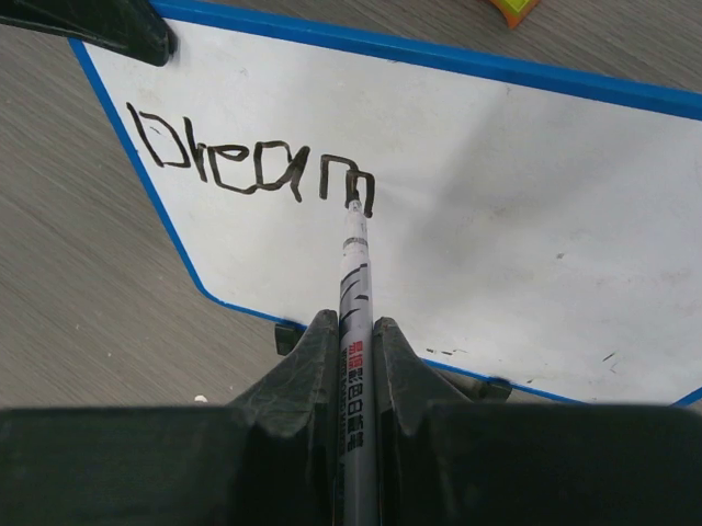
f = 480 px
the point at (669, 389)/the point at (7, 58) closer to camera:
the point at (669, 389)
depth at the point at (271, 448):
45 mm
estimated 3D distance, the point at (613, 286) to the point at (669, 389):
96 mm
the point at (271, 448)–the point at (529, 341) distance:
231 mm
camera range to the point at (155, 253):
365 mm
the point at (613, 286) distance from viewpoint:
193 mm
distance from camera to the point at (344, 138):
172 mm
